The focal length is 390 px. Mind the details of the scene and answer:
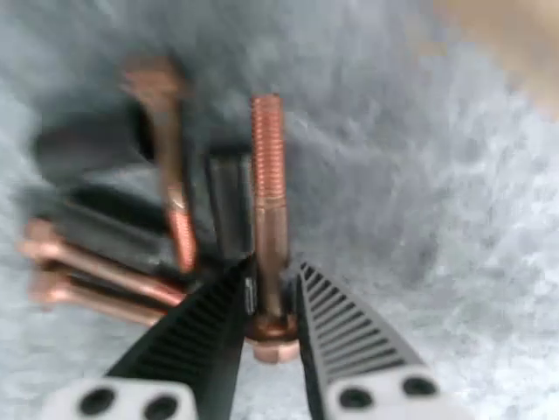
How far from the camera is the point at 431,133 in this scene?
0.139 m

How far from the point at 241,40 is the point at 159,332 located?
0.294 ft

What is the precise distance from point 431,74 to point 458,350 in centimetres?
12.1

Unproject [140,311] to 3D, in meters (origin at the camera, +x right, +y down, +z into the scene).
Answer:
(-0.056, 0.041, 0.156)

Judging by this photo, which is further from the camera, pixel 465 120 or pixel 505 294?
pixel 505 294

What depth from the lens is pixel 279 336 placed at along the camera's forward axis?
123 millimetres

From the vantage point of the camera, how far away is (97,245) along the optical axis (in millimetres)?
146

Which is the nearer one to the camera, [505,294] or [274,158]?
[274,158]

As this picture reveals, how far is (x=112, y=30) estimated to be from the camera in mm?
123

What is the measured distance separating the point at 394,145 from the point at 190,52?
0.075 m

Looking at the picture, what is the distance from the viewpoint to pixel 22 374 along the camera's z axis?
0.175 m

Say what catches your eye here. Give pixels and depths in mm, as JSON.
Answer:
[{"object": "copper bolt", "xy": [266, 175], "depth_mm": 118}]

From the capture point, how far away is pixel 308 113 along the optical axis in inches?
5.30

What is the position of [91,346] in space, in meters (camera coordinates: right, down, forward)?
(-0.082, 0.059, 0.171)

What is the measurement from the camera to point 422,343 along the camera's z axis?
176 mm

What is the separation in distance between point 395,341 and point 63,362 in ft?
0.499

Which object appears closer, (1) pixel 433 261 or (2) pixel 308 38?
(2) pixel 308 38

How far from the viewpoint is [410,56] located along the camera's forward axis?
12.8 centimetres
